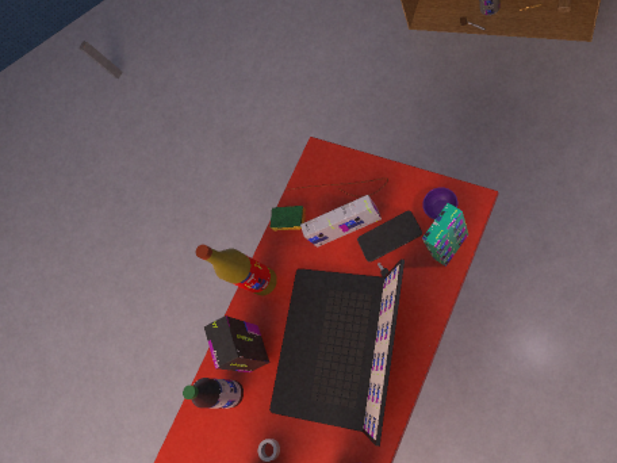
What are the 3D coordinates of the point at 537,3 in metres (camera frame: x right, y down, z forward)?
(1.023, -1.018, 2.244)

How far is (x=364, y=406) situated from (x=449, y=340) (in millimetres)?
877

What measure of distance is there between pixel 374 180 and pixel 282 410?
616 mm

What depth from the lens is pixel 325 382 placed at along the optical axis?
4.051ft

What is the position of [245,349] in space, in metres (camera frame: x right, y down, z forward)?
(-0.144, 0.273, 1.220)

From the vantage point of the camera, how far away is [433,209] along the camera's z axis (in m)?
1.275

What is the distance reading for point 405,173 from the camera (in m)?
1.335

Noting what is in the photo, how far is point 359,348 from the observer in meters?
1.230

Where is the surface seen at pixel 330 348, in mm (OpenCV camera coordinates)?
(54, 281, 1254)

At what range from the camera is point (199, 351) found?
7.659ft

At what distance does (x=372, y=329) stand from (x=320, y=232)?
267mm

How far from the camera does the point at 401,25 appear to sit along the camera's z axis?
8.125 feet

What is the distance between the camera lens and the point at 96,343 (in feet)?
8.352

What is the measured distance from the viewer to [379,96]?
2398 millimetres

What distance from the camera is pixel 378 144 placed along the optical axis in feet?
7.630

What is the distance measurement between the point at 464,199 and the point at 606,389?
39.35 inches
